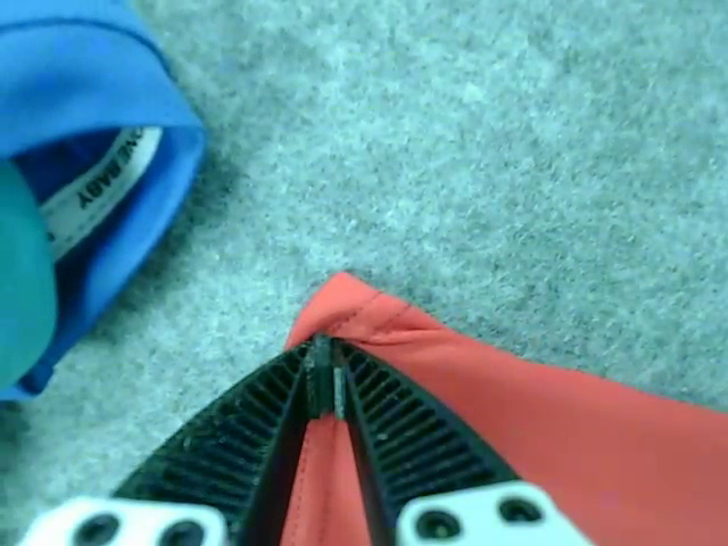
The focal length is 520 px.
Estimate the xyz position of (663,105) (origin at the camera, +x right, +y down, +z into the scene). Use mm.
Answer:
(75, -39, 125)

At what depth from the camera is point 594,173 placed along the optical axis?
12.7 centimetres

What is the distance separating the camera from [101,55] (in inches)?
3.27

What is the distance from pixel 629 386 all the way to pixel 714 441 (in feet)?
0.082

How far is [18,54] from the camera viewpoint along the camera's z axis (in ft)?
0.256

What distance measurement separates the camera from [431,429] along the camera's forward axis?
0.092m

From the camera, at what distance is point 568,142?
0.125m

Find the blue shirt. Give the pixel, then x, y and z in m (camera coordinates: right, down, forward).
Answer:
(102, 171), at (-0.054, -0.021, 0.112)

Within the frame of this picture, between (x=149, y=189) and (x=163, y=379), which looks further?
(x=163, y=379)

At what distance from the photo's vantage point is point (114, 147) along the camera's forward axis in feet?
0.364

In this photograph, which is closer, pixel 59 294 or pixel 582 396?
pixel 59 294

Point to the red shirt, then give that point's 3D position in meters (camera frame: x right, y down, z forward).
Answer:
(479, 398), at (0.032, 0.033, 0.129)

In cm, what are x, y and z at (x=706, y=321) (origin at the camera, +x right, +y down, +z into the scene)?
(9.5, 1.5, 13.8)

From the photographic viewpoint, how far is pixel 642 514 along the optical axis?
0.137 m

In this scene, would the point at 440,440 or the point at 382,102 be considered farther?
the point at 382,102

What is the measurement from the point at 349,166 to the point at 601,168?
0.062 metres

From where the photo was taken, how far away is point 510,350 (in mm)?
134

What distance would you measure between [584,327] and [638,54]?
0.067 m

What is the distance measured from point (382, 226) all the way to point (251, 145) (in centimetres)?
3.6
